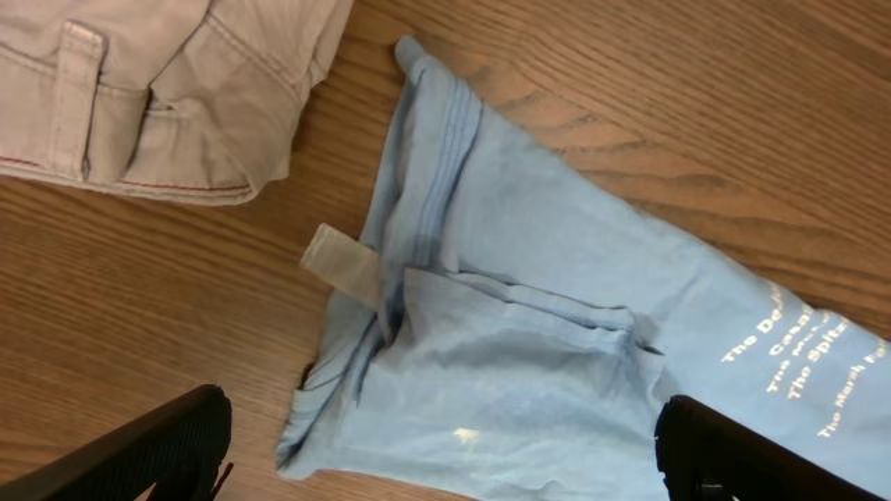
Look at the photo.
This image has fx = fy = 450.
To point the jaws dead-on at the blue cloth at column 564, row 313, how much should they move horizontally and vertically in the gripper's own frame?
6.5 centimetres to the right / 6.8 centimetres down
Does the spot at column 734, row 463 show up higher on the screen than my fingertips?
No
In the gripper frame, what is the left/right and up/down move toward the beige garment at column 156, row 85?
10.6 centimetres to the left / 5.5 centimetres up
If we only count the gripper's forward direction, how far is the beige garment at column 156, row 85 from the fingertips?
About 10.4 centimetres
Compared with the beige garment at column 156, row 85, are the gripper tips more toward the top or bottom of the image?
Bottom
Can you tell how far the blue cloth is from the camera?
About 24.8 centimetres
